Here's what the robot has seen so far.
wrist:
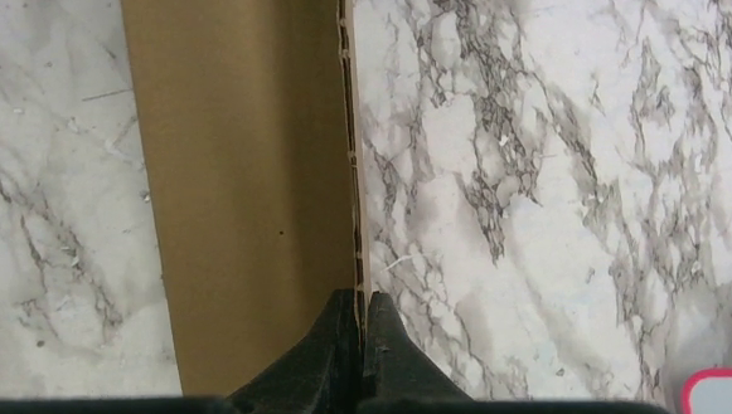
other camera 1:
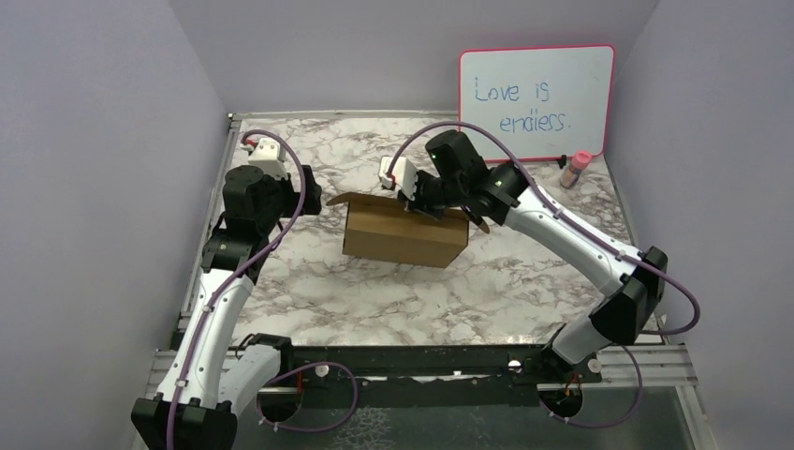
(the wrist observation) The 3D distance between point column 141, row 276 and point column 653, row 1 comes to 0.44m.
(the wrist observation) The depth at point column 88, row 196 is 0.34m.
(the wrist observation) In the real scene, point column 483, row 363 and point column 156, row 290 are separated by 0.23m, point to point.
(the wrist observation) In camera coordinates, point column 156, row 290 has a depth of 0.35m.
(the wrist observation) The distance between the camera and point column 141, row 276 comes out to 0.35m.
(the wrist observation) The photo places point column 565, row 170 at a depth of 0.42m.
